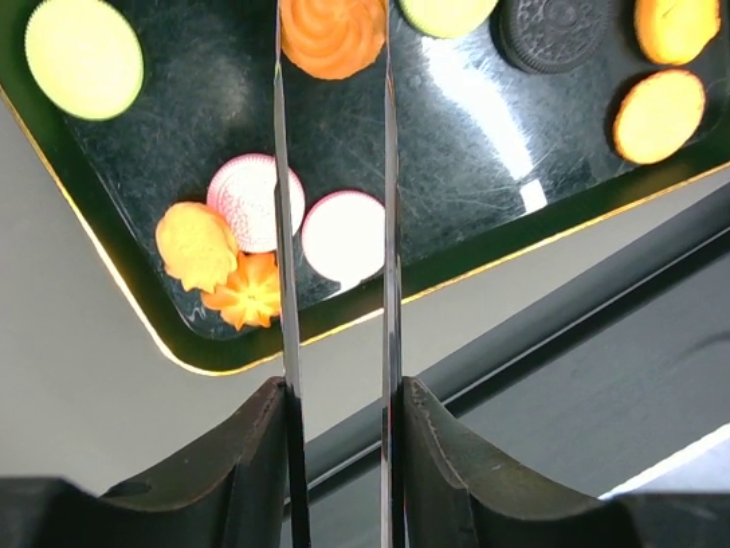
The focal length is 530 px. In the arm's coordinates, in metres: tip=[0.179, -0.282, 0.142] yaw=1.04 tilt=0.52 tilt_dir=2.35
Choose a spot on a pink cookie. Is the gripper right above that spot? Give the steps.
Pink cookie: at (344, 238)
Where the gripper would land: (311, 270)
Gap right in the image ≈ 0.015 m
Gap up in the image ≈ 0.017 m
Image right, in the arm's axes = (cos(yaw), sin(yaw)) = (cos(1.04), sin(1.04)) = (0.506, 0.862)
Image up, in the arm's axes = (-sin(yaw), cos(yaw)) = (-0.862, 0.506)
Move = gap right × image right + gap up × image up = 0.015 × (0.506, 0.862) + 0.017 × (-0.862, 0.506) = (-0.007, 0.022) m
Goal = tip + move = (0.179, -0.282) + (-0.007, 0.022) = (0.172, -0.260) m
Distance to move = √((-0.007)² + 0.022²) = 0.023 m
Lined up (within 0.02 m)? 0.023 ≥ 0.02, so no
